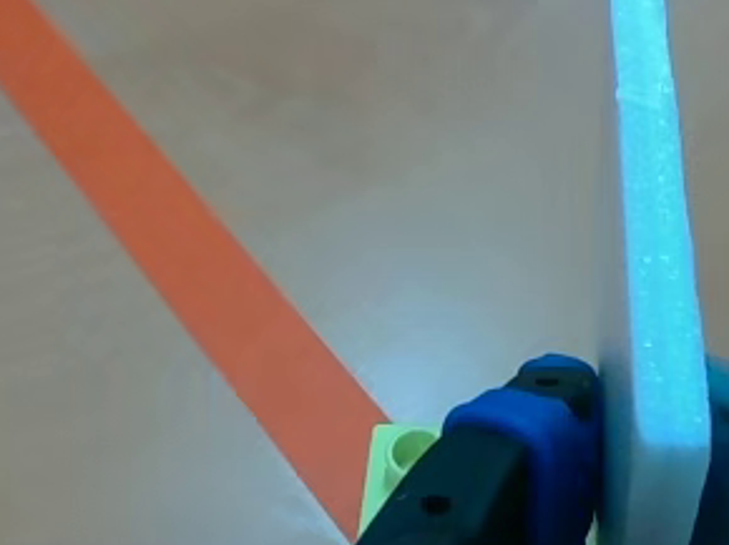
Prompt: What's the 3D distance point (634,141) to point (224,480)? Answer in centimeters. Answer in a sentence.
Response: The actual distance between point (634,141) and point (224,480) is close to 9.6cm.

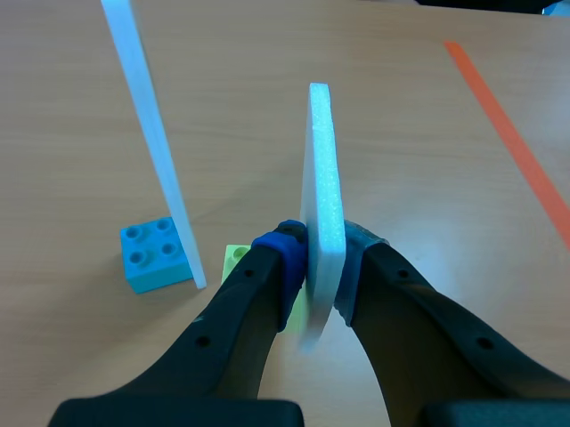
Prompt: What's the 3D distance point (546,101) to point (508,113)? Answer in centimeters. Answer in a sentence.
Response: The actual distance between point (546,101) and point (508,113) is close to 4.9cm.

